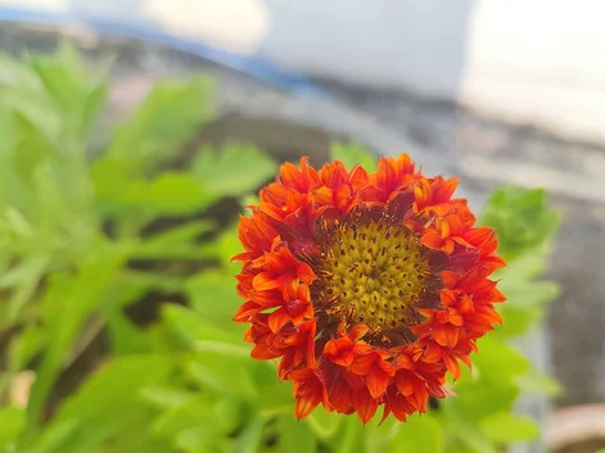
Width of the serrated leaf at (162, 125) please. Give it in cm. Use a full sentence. The span of the serrated leaf at (162, 125) from edge to edge is 1.7 cm.
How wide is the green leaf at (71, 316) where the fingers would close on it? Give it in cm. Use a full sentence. The green leaf at (71, 316) is roughly 1.1 cm across.
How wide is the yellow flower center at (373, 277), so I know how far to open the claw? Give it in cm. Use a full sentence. The yellow flower center at (373, 277) has a width of 2.5 cm.
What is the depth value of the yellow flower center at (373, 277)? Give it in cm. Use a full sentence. From the viewpoint of this photo, the yellow flower center at (373, 277) is 21.4 cm away.
